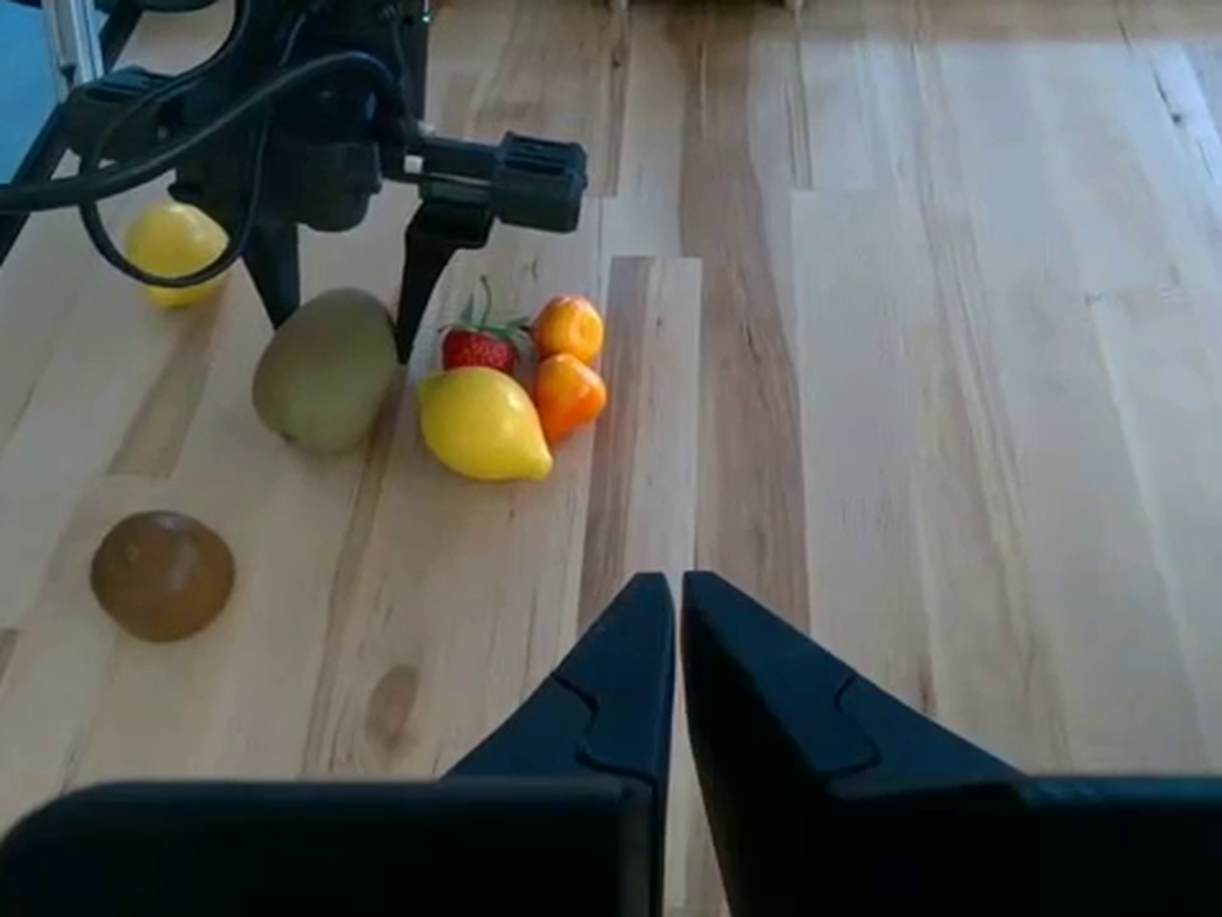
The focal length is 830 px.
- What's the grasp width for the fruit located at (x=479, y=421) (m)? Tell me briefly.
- 0.046 metres wide.
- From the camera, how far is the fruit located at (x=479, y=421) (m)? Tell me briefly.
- 0.321 metres from the camera.
